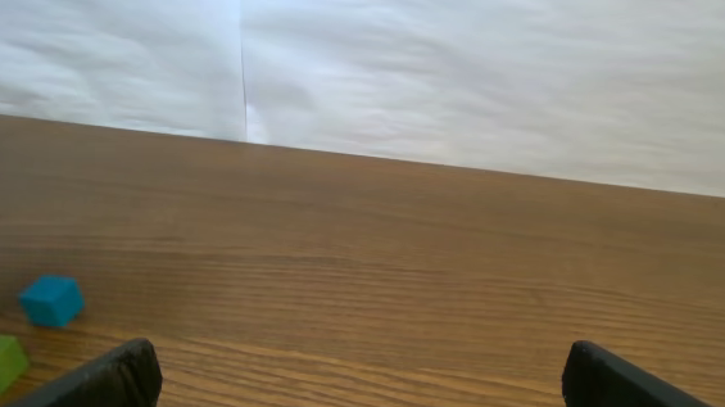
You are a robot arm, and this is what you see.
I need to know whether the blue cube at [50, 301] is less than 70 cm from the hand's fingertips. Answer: yes
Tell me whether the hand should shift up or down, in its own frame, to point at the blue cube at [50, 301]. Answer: down
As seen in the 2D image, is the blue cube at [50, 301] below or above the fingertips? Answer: above
